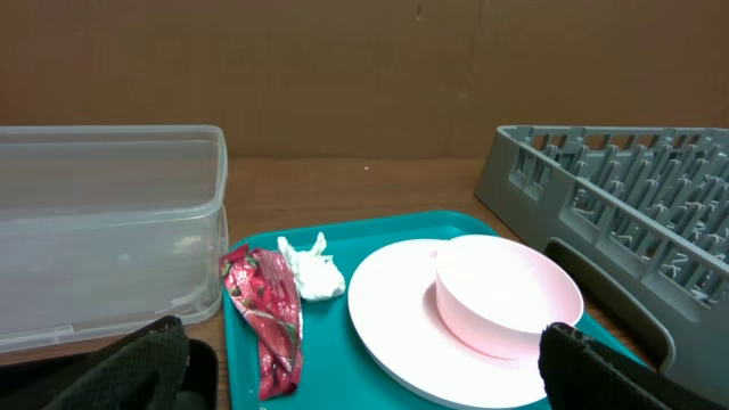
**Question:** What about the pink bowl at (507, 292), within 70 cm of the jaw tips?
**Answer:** yes

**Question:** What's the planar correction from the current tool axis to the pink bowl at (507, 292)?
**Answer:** right by 13.6 cm, down by 15.8 cm

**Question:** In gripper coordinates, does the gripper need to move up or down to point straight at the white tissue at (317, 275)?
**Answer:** down

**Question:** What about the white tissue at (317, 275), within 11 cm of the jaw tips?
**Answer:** no

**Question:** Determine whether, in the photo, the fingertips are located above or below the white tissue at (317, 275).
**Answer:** below

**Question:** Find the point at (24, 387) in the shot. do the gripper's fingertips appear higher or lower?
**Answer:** higher

